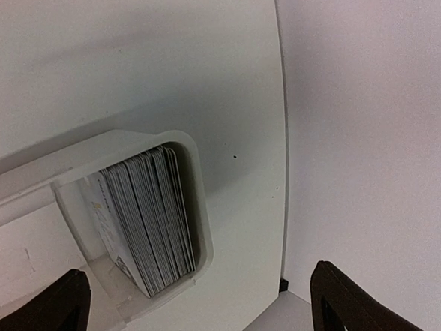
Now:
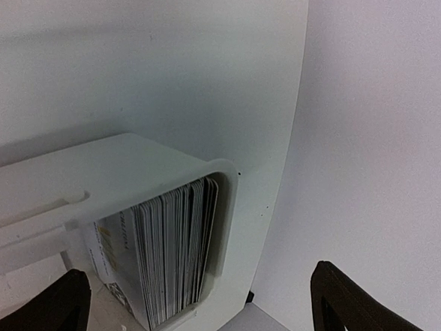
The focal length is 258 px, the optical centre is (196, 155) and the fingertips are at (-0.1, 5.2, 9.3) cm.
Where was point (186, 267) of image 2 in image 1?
[168, 230]
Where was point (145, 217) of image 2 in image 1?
[113, 180]
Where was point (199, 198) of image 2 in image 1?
[161, 165]
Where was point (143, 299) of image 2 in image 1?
[134, 262]
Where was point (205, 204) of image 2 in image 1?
[170, 170]
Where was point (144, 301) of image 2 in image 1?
[135, 264]
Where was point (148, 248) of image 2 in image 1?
[124, 209]
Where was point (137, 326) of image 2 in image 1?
[141, 295]
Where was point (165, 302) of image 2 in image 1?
[158, 267]
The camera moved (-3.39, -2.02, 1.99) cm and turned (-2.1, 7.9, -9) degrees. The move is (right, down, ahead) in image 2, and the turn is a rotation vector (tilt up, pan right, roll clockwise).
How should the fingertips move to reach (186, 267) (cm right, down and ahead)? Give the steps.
Match in image 1: (168, 230)
Lens distortion: small
With the camera's turn undone = (168, 230) rotated by (2.1, -7.9, 9) degrees = (121, 214)
Disparity in x = 121 - 186 = -65 px
Pixels from centre = 121 - 196 = -75 px
Depth = (focal length × move right - pixels from centre × move ahead) / disparity = (258 × (-3.39) - (-75) × 1.99) / (-65) = (-874.62 - (-149.25)) / (-65) = -725.37 / (-65) = 11.2 cm
Right of the camera ≈ -0.5 cm
Down from the camera ≈ 5.2 cm
From the fingertips = (right, down, depth) - fingertips = (-0.5, 5.2, 11.2) - (-0.1, 5.2, 9.3) = (-0.4, 0.0, 1.9) cm
Between the fingers? no
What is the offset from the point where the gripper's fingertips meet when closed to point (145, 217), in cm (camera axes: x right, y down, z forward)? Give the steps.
Match in image 1: (113, 180)
Lens distortion: small
With the camera's turn undone = (113, 180) rotated by (2.1, -7.9, 9) degrees = (70, 155)
Disparity in x = 70 - 145 = -75 px
Pixels from centre = 70 - 196 = -126 px
Depth = (focal length × move right - pixels from centre × move ahead) / disparity = (258 × (-3.39) - (-126) × 1.99) / (-75) = (-874.62 - (-250.74)) / (-75) = -623.88 / (-75) = 8.3 cm
Right of the camera = (x - centre x) × depth / focal length = (145 - 196) × 8.3 / 258 = -1.6 cm
Down from the camera = (y - centre y) × depth / focal length = (217 - 155) × 8.3 / 258 = 2.0 cm
From the fingertips = (right, down, depth) - fingertips = (-1.6, 2.0, 8.3) - (-0.1, 5.2, 9.3) = (-1.5, -3.2, -1.0) cm
Between the fingers? no
